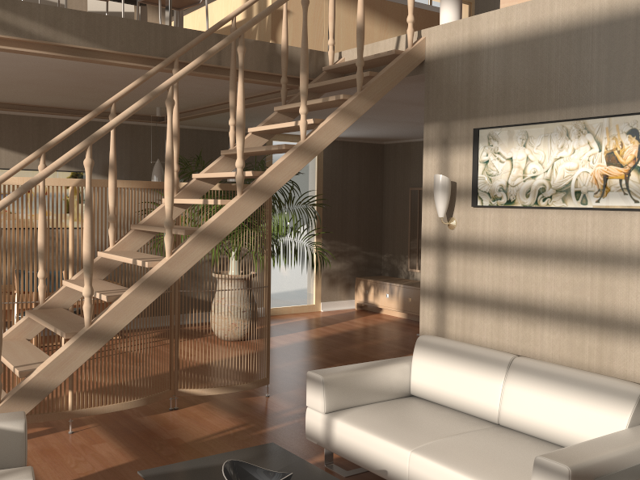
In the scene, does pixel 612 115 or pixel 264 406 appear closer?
pixel 612 115

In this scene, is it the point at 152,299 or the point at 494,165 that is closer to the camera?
the point at 152,299

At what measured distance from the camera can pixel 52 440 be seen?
181 inches

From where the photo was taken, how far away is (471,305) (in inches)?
176

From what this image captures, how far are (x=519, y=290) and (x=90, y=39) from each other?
3098mm

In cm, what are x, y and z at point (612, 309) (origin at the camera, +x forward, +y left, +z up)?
(365, -151, -36)

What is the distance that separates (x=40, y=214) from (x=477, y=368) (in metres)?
2.73

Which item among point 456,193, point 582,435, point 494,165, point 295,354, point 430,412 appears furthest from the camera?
point 295,354

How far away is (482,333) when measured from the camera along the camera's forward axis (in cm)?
440

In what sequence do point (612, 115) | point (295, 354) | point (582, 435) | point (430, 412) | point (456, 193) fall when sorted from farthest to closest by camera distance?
1. point (295, 354)
2. point (456, 193)
3. point (430, 412)
4. point (612, 115)
5. point (582, 435)

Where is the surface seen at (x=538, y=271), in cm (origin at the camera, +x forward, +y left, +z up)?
(404, -125, -18)

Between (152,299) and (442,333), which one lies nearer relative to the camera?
(152,299)

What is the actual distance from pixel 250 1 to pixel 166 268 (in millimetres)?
2246

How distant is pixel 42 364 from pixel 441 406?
82.5 inches

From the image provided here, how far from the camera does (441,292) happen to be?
4.70m

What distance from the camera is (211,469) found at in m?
3.30

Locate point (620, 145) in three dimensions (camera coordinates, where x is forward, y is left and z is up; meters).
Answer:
(3.57, -1.53, 0.48)

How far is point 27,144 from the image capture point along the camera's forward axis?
25.4 feet

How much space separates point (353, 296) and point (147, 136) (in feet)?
12.1

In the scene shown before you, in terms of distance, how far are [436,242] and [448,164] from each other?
53cm

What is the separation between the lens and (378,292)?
969 centimetres

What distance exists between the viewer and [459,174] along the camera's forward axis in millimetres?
4546

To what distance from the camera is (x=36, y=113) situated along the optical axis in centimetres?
774
